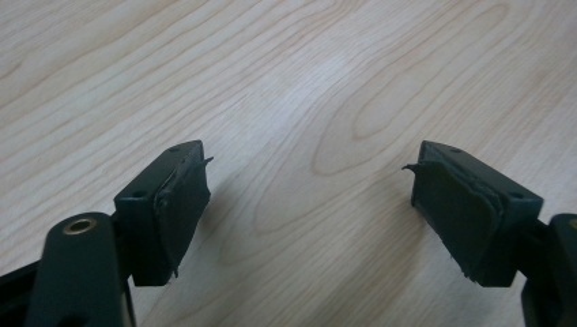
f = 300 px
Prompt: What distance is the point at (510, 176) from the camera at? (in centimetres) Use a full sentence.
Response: Relative to the camera, the point at (510, 176) sits at a depth of 11.2 cm.

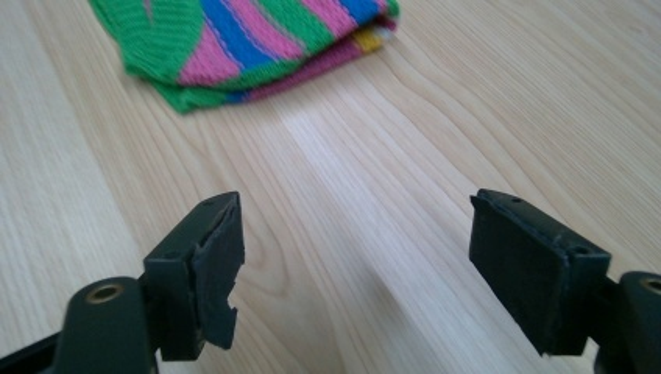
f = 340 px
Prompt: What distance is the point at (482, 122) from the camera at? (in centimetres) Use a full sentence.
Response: Relative to the camera, the point at (482, 122) sits at a depth of 17.8 cm.

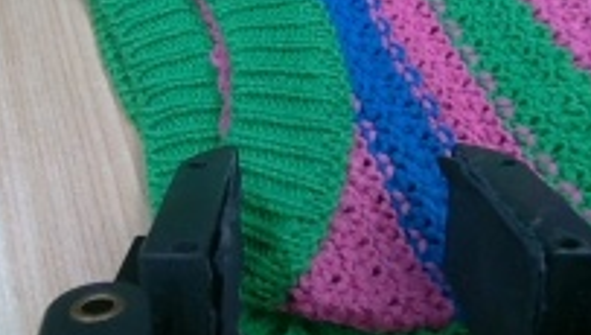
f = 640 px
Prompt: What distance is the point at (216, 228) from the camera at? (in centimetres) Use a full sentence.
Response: Relative to the camera, the point at (216, 228) sits at a depth of 7.5 cm.

